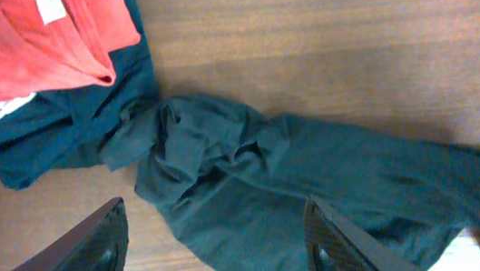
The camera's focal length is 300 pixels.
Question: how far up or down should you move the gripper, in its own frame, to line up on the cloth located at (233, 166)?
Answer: You'd move 15.4 centimeters down.

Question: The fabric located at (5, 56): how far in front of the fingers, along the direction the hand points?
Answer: Around 21.7 centimeters forward.

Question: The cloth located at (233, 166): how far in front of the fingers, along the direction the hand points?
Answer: Around 22.6 centimeters forward.

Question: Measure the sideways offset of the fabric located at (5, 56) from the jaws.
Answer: Around 21.5 centimeters left.

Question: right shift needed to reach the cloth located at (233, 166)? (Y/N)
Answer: Y

